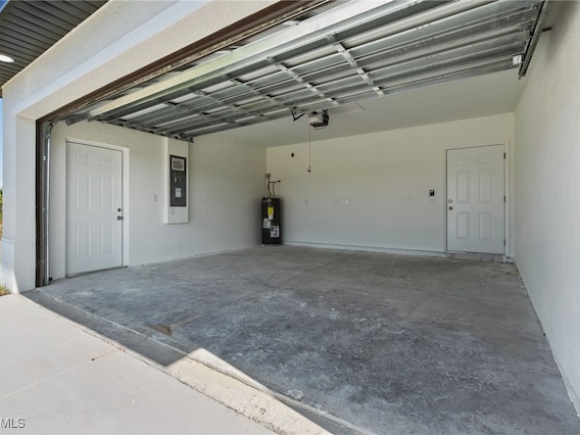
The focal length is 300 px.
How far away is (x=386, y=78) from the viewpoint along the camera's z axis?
327cm

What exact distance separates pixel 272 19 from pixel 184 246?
4.94 m

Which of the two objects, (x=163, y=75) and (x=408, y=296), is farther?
(x=408, y=296)

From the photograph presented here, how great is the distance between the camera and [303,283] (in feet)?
13.4

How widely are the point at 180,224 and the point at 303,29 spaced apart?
4696 mm

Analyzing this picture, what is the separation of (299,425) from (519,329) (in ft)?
7.07

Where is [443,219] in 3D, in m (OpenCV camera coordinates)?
(3.07, 0.03, 6.12)

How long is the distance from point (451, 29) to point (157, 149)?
489 centimetres

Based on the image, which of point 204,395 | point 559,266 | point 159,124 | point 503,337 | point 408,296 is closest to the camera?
point 204,395

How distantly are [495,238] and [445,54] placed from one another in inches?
164

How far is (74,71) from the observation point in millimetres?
2755

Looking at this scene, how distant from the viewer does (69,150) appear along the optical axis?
436 centimetres

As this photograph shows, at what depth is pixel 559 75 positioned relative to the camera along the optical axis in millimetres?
2078

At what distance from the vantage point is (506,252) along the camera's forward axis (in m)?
5.51

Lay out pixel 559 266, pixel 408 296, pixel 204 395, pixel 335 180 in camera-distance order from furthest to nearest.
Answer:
pixel 335 180 → pixel 408 296 → pixel 559 266 → pixel 204 395

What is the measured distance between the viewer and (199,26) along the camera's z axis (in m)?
1.98

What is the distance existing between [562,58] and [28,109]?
505cm

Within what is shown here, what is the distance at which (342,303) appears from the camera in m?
3.21

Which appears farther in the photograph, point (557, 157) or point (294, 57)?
point (294, 57)

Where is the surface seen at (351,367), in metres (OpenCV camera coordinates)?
(0.40, 0.96, 1.95)

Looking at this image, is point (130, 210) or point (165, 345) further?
point (130, 210)

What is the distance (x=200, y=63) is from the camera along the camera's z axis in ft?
8.41

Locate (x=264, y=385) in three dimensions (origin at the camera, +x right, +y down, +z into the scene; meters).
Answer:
(-0.15, 0.98, 1.75)
